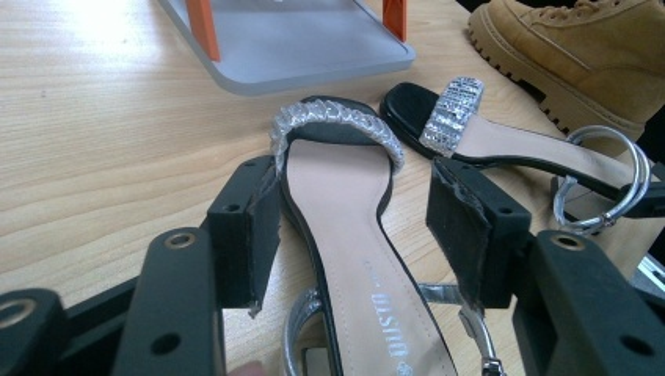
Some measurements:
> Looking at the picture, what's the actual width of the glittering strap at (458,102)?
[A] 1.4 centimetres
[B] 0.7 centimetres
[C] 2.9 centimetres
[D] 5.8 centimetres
C
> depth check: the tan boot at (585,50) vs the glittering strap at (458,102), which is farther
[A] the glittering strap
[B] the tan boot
B
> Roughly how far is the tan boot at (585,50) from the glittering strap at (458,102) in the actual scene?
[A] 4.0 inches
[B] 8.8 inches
B
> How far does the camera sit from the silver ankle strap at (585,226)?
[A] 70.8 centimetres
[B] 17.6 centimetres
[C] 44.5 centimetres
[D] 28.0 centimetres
D
